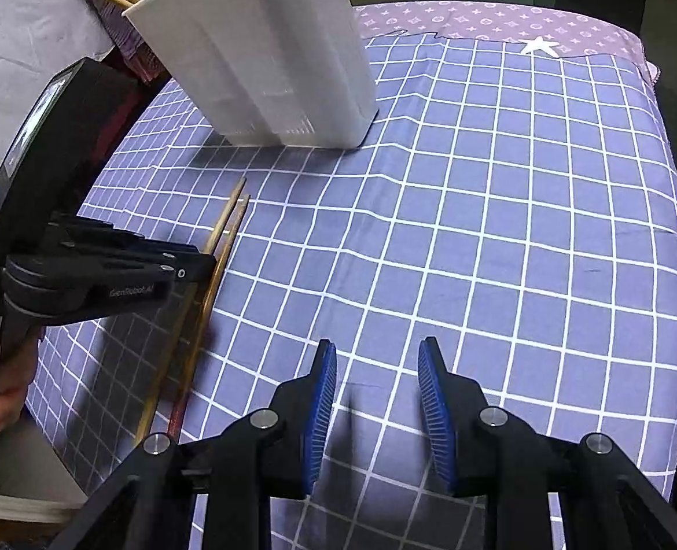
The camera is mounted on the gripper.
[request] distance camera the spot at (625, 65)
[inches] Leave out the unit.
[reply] 7.6
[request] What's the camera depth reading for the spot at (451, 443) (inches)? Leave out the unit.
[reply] 2.9
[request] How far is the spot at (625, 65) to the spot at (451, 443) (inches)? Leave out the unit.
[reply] 13.3
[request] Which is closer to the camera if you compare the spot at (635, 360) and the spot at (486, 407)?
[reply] spot at (486, 407)
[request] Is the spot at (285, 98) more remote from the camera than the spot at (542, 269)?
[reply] Yes.
